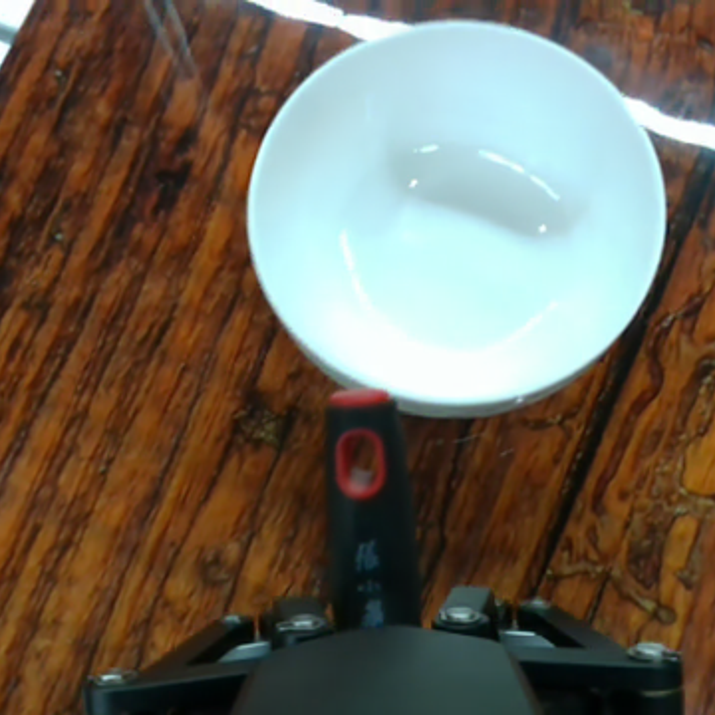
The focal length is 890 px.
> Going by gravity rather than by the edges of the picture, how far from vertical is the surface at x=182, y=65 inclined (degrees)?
90 deg
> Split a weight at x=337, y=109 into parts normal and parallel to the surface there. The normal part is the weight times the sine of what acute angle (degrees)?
26 deg
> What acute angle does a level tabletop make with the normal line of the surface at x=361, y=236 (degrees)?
58 deg
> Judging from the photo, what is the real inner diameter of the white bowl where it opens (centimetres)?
14.5 cm
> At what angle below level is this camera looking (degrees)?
73 deg
